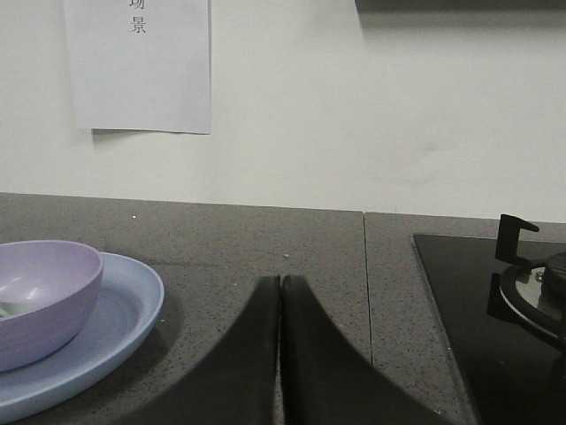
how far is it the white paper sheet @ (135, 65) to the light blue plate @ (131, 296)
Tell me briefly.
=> Looks like 16.1 in.
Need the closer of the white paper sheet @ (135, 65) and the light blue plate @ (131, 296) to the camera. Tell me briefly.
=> Pretty sure it's the light blue plate.
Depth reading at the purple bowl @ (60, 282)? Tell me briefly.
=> I'd estimate 14.6 in.
